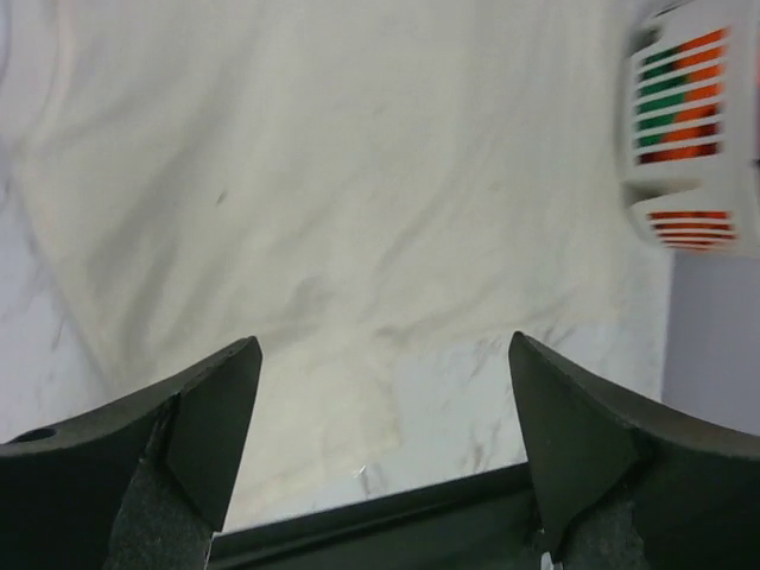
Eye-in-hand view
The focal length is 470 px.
Q1. Determine how far the end effector tips are from the cloth at (352,183). (Unit: cm) No need to be exact. Answer in JSON.
A1. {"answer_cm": 27}

